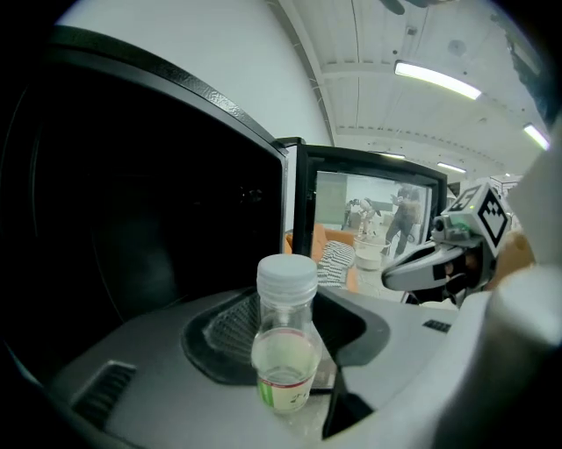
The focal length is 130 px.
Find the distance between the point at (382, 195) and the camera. It's about 26.1 centimeters away.
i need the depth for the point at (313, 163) I'd say 24.0 centimeters.
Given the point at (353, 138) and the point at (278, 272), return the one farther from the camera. The point at (353, 138) is more distant.
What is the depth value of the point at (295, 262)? That's 9.1 centimeters.
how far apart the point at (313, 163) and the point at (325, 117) Close to 333.4 centimeters.
